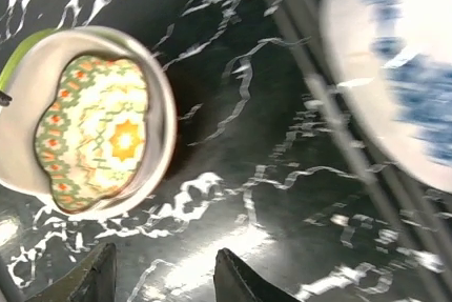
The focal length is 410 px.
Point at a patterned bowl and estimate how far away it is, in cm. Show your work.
Pixel: (31, 78)
Edge pixels: (0, 78), (168, 160)
Size in the image = √((168 - 0)² + (160 - 78)²) = 187 px
Real size ≈ 10.7 cm
Depth = focal length × real size / size in the image = 410 × 10.7 / 187 = 23.5 cm
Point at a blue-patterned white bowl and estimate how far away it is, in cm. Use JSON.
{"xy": [409, 19], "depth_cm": 14.5}
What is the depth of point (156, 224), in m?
0.31
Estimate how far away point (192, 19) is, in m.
0.28
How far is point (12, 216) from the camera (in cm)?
35.2
